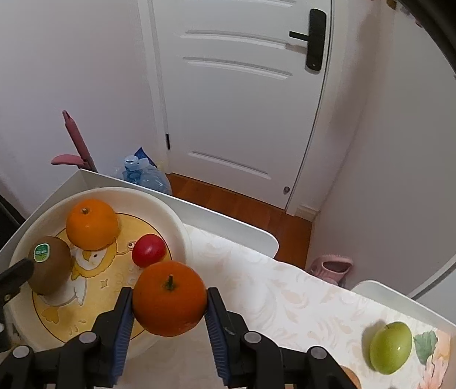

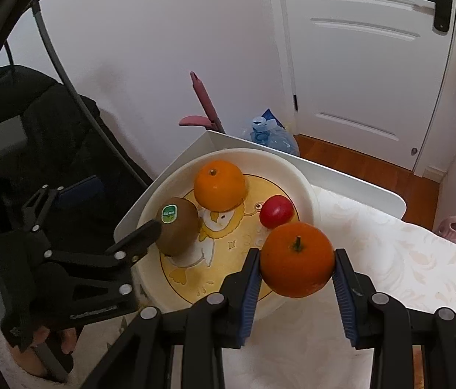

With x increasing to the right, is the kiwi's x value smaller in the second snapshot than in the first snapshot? No.
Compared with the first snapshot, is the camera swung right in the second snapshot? No.
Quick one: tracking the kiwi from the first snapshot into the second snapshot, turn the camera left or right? Right.
